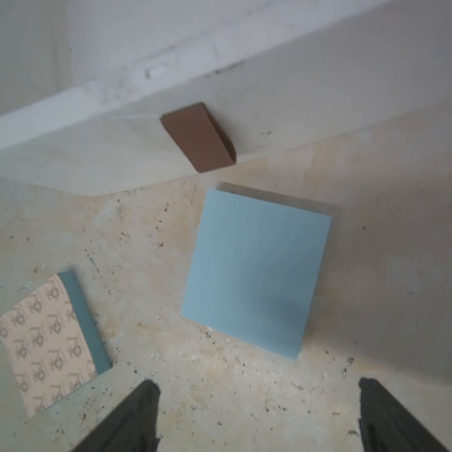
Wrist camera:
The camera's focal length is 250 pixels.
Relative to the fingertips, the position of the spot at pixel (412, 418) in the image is lower.
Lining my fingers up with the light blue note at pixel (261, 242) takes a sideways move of 5 millimeters to the left.
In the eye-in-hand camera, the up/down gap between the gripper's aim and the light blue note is 21 millimeters up.
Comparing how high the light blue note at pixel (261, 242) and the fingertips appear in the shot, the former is higher.
